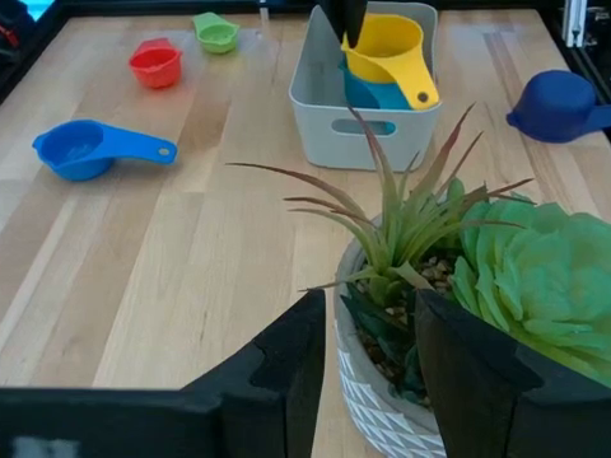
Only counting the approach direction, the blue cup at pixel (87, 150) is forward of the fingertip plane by 35cm.
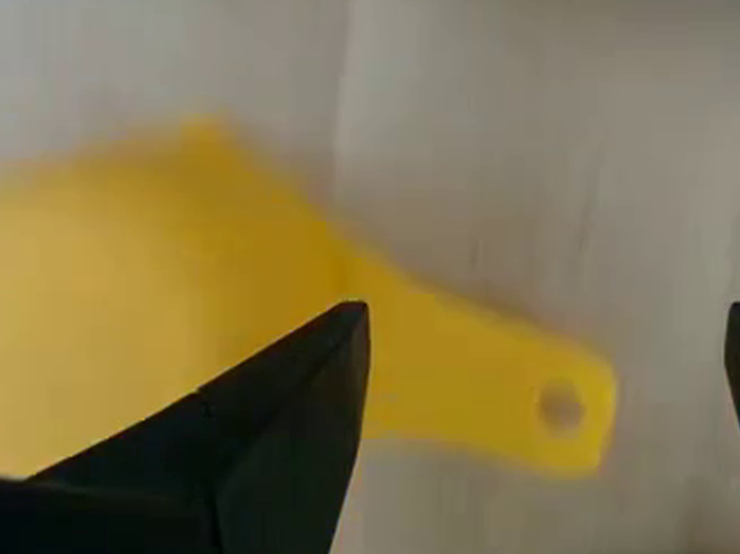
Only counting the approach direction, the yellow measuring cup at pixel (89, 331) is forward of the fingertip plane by 1cm.
